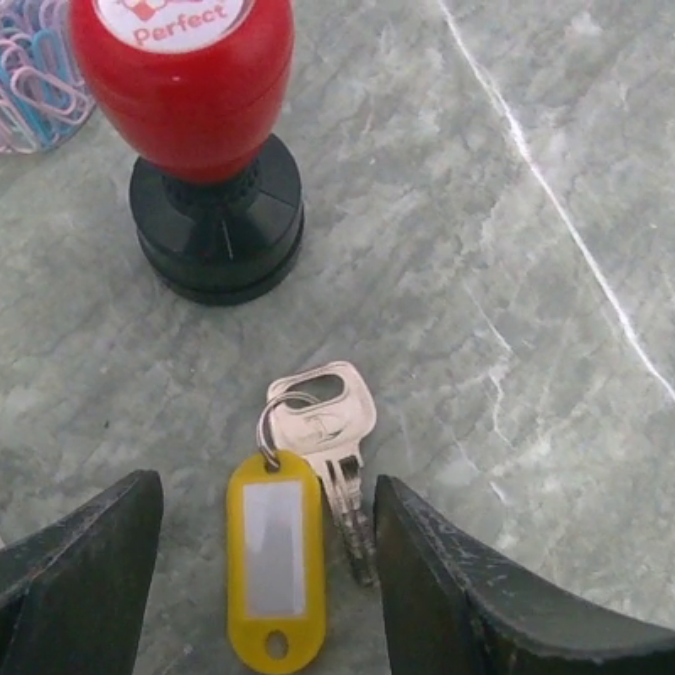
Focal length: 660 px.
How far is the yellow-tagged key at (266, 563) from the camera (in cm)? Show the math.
Physical span ≈ 2.1 cm
Opposite edges: (228, 563), (323, 563)
Span in pixels = 323 - 228 = 95 px
Distance = focal length * physical span / span in pixels = 660 * 2.1 / 95 = 14.6 cm
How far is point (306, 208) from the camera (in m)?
0.173
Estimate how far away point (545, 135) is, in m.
0.179
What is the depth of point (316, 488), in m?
0.150
